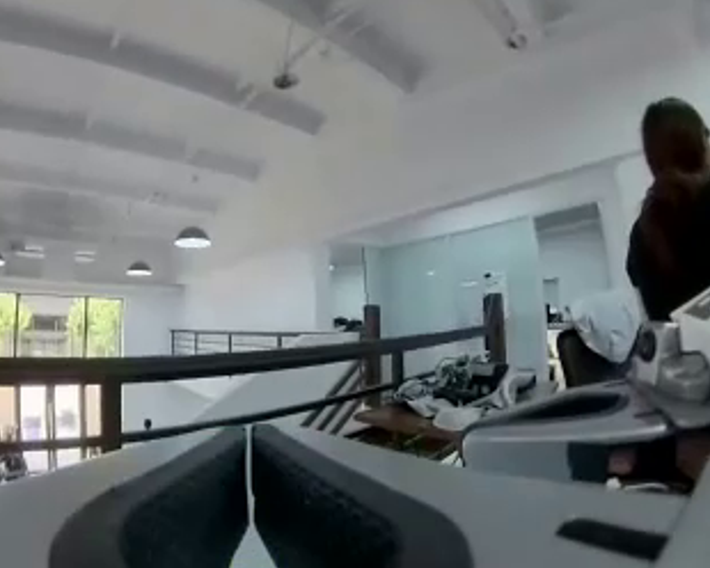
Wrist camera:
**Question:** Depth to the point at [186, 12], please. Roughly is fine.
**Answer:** 2.3 m

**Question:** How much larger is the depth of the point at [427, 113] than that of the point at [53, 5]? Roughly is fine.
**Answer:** 2.0 m

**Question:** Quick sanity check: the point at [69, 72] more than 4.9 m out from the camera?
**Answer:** no

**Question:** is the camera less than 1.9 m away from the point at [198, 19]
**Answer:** no

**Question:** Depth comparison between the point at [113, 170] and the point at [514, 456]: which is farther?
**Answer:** the point at [113, 170]

